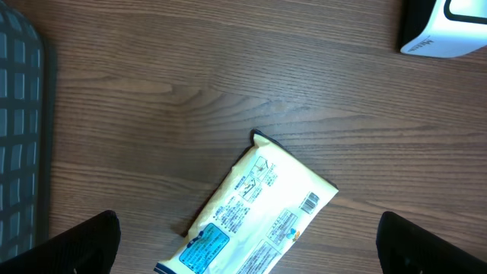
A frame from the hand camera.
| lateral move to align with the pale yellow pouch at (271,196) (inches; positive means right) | 1.4 |
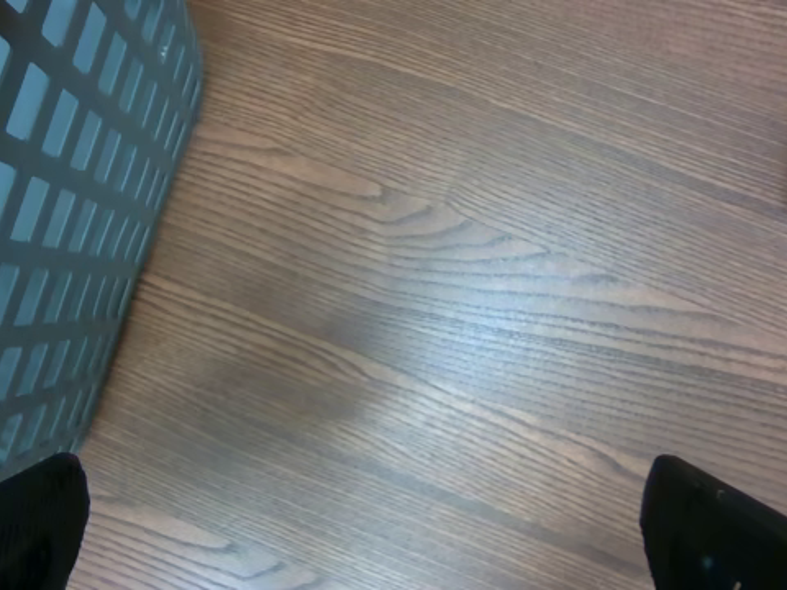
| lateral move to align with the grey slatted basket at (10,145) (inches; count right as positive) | -4.8 |
